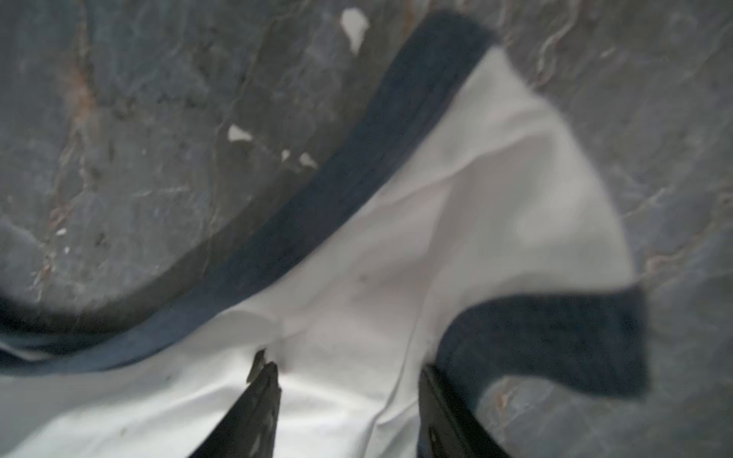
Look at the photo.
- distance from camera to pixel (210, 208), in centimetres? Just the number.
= 9.4
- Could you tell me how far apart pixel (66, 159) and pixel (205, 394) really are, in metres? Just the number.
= 0.101
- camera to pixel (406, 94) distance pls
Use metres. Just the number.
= 0.078
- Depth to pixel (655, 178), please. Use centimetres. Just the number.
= 7.7
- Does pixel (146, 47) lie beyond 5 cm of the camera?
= Yes
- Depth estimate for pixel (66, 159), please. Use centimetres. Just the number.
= 9.4
